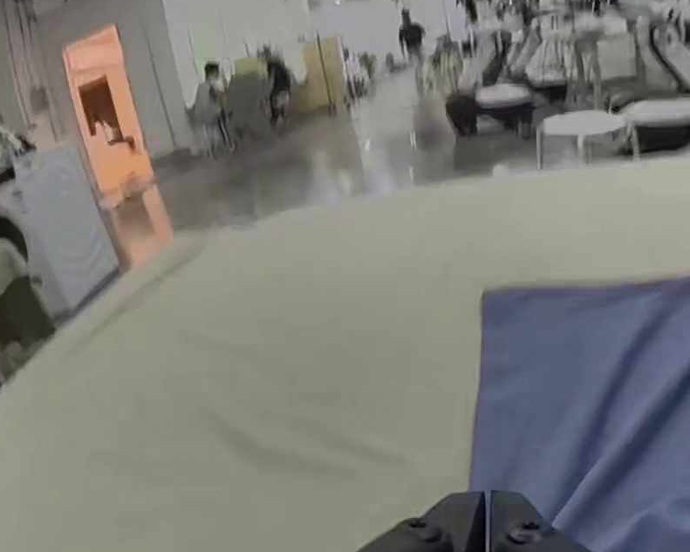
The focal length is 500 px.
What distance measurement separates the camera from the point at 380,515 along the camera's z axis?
0.34m

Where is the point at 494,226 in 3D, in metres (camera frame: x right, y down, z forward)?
(0.250, -0.085, 0.808)

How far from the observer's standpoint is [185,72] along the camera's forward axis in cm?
684.0

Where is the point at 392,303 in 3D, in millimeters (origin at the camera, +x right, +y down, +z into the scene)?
(61, 35, 648)

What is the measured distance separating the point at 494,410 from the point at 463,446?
0.159ft

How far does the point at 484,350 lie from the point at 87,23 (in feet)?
27.38

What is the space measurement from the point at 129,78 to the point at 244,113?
2.07 metres

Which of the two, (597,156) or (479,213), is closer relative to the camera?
(479,213)

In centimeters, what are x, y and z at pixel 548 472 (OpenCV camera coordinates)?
(14.3, 14.7, 32.4)

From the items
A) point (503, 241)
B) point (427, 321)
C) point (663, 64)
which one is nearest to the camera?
point (427, 321)

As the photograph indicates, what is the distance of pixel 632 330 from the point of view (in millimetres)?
442

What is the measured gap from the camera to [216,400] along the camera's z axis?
1.806 ft

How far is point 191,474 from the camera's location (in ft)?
1.47

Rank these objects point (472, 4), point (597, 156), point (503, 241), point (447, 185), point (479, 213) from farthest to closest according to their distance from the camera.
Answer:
1. point (472, 4)
2. point (597, 156)
3. point (447, 185)
4. point (479, 213)
5. point (503, 241)

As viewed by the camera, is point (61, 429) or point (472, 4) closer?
point (61, 429)

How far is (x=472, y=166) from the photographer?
3158 millimetres

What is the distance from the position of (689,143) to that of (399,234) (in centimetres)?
219.9

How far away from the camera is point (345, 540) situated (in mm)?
334

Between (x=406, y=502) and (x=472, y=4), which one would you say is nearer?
(x=406, y=502)

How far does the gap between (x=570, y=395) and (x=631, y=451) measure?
90mm

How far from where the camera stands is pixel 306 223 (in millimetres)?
1097

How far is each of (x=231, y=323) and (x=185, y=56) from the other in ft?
24.05

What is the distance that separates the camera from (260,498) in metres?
0.40
